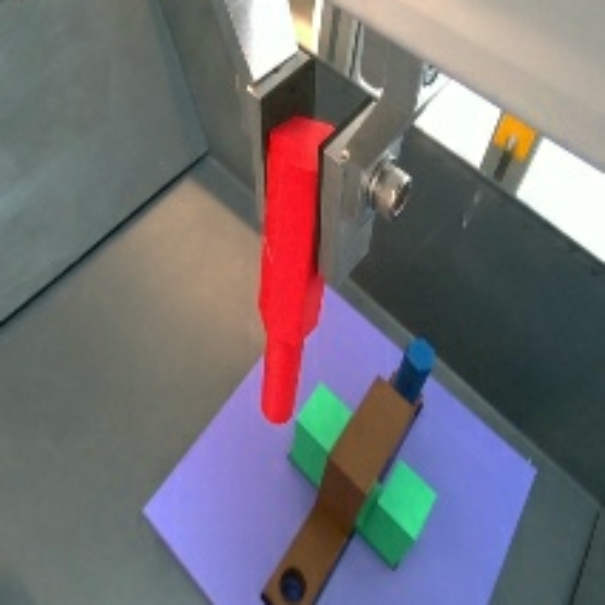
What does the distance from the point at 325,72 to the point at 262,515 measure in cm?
33.0

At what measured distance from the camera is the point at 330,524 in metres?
0.328

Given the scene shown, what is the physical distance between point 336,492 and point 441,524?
0.348 ft

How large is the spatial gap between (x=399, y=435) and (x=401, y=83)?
0.218 m

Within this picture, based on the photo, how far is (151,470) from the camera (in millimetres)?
396

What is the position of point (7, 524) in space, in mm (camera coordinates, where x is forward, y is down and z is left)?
(362, 142, 252)

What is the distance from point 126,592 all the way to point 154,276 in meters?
0.247

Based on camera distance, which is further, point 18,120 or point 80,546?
point 18,120

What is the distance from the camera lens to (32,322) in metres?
0.451

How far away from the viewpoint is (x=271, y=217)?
147mm

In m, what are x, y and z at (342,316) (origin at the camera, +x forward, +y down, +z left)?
(0.430, 0.010, -0.038)

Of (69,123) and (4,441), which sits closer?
(4,441)

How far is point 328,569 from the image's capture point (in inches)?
12.35

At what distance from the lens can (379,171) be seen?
119 millimetres

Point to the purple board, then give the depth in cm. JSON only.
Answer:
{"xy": [225, 498], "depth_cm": 33.9}

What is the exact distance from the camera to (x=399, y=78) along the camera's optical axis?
103 millimetres

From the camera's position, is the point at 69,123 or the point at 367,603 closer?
the point at 367,603

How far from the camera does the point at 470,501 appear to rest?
0.358 m
